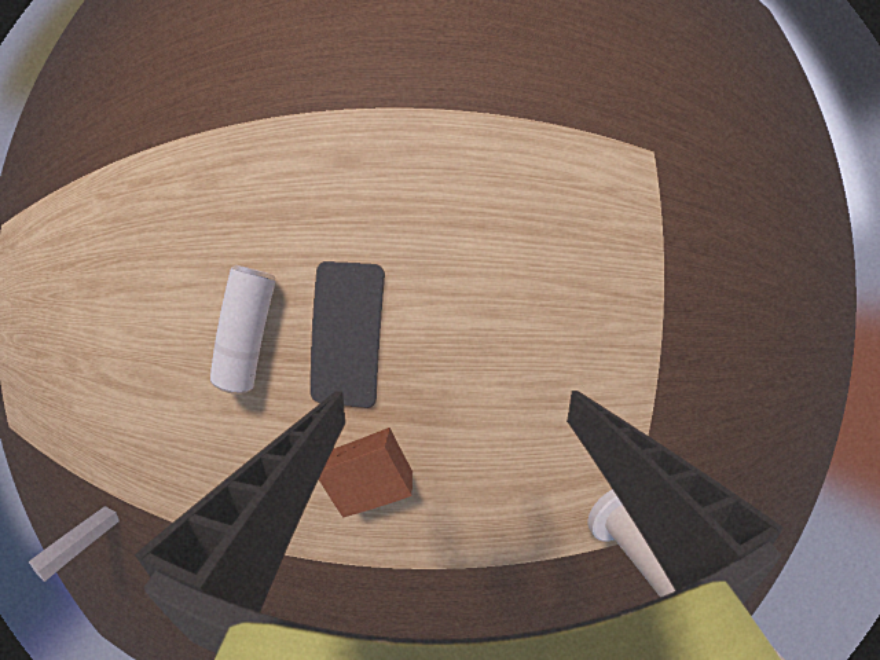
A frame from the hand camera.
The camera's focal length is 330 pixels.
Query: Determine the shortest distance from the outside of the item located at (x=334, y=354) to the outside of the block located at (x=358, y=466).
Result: Approximately 3 cm.
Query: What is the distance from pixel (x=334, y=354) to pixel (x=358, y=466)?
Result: Approximately 12 cm.
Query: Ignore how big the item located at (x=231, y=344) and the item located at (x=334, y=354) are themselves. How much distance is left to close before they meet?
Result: Approximately 4 cm.
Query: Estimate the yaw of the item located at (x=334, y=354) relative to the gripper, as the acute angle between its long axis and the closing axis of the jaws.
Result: Approximately 86°.
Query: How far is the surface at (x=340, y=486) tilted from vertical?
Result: Approximately 90°.
